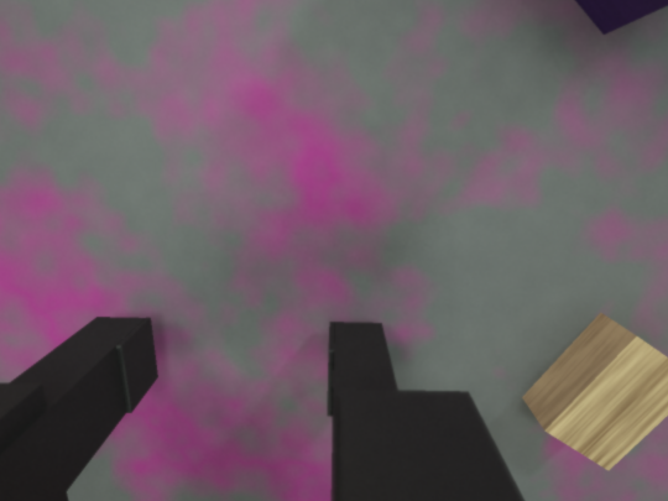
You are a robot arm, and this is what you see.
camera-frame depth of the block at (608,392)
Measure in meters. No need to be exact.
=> 0.09 meters
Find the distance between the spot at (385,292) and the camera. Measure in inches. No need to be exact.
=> 4 inches
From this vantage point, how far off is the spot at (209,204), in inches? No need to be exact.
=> 4 inches
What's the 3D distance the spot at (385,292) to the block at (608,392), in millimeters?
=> 59 millimeters
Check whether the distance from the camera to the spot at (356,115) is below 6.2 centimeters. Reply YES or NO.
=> NO
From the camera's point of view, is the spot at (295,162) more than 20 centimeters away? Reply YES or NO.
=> NO
